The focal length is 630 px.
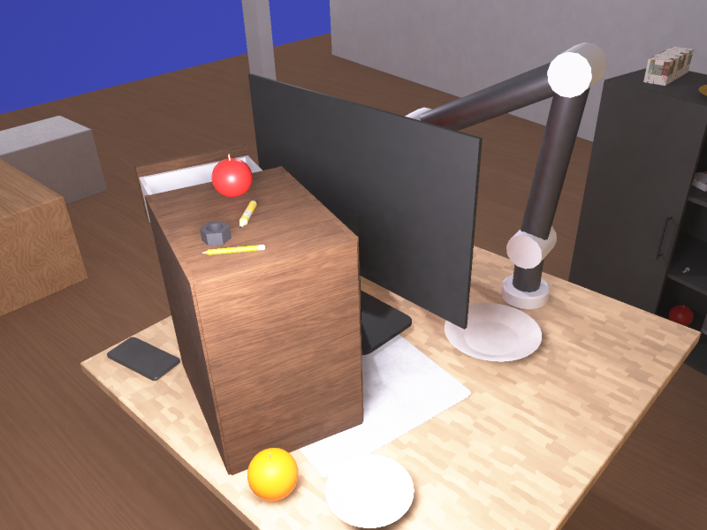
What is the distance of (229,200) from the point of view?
1067 millimetres

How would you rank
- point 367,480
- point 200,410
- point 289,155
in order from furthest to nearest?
1. point 289,155
2. point 200,410
3. point 367,480

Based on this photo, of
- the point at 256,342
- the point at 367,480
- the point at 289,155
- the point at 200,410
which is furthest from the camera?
the point at 289,155

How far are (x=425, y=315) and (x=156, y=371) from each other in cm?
58.9

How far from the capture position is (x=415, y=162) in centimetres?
107.9

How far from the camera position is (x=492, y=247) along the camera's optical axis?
289.1 cm

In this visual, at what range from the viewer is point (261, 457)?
0.989 m

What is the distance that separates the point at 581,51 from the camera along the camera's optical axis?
112.2 cm

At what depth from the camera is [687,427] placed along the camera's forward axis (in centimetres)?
192.9

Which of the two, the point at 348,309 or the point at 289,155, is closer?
the point at 348,309

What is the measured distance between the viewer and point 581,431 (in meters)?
1.110

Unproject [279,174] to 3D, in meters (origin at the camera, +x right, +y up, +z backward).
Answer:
(-0.136, 0.167, -1.154)

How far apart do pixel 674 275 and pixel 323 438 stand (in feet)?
5.042

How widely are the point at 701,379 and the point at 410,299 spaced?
140.9 cm

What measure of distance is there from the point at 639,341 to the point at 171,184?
102.5 centimetres

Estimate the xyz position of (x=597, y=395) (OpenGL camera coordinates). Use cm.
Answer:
(46.2, -24.7, -118.5)

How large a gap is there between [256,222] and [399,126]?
29.8cm

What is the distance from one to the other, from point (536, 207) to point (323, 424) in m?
0.629

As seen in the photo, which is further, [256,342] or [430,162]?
[430,162]

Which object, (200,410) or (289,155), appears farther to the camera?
(289,155)

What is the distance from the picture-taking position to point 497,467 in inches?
41.25

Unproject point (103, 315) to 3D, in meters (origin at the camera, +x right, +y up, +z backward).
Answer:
(-1.007, -0.205, -2.525)

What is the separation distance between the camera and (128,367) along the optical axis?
1287 millimetres
